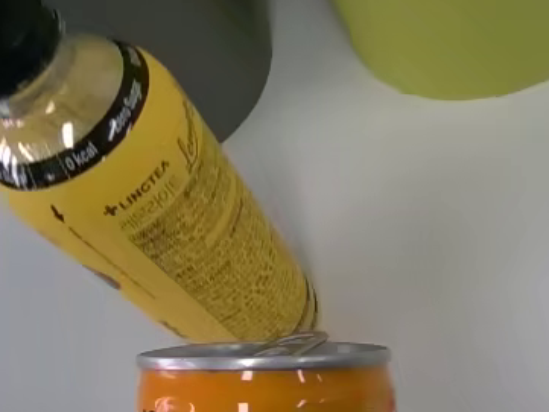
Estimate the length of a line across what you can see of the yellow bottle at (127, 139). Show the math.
True size: about 5.9 cm
Endpoints: (16, 214), (188, 99)
Apparent size = sqrt((188 - 16)^2 + (214 - 99)^2) = 207 px
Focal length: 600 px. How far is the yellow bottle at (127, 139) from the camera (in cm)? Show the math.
Distance from the camera = focal length * true size / apparent size = 600 * 5.9 / 207 = 17.1 cm
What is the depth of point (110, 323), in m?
0.342
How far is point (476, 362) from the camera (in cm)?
26.4
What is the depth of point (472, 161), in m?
0.308
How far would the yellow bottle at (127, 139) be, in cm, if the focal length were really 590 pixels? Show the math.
Distance from the camera = focal length * true size / apparent size = 590 * 5.9 / 207 = 16.8 cm
